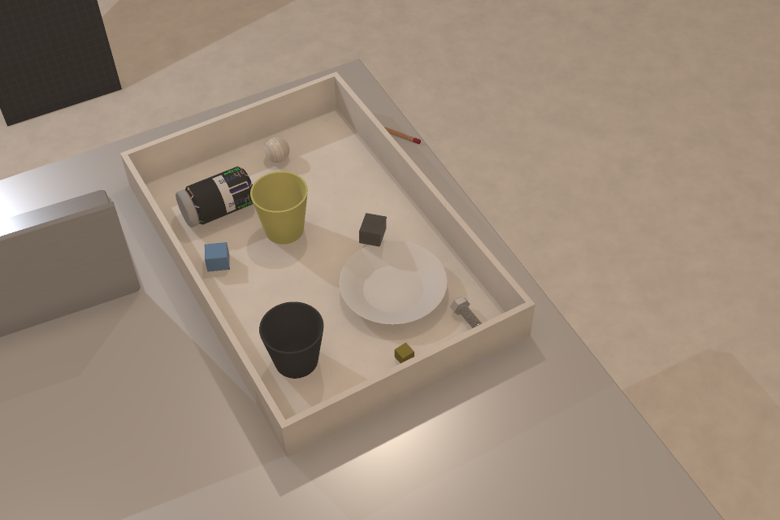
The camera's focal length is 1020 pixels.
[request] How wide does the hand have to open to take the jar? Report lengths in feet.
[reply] 0.2 ft
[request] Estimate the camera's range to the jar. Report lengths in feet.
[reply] 5.3 ft
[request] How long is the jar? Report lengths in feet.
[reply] 0.4 ft
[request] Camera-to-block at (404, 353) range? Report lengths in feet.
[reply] 4.8 ft
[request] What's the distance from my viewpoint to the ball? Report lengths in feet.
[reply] 5.6 ft
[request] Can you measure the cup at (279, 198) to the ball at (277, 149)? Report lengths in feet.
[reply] 0.4 ft
